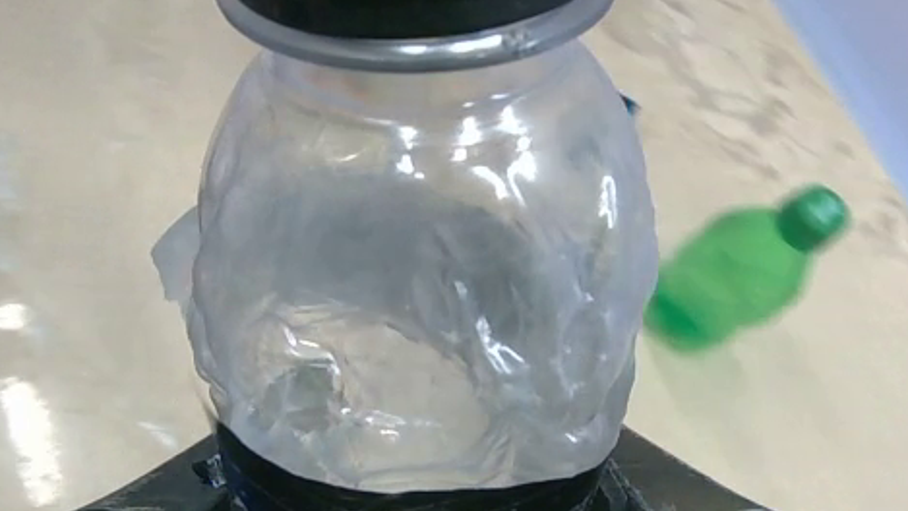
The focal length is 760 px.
Input: If the wrist turned the camera toward the green cap located at <810, 215>, would it be turning left or right?
Output: Right.
Input: Would cropping away the left half of this picture keep the green bottle located at <742, 270> in view?
Output: Yes.
Input: Which of the green bottle located at <742, 270> or the green cap located at <810, 215> would need the larger backdrop to be photographed in full?
Output: The green bottle.
Input: Would turning the camera right swing it away from or toward the green cap located at <810, 215>?
Output: Toward.
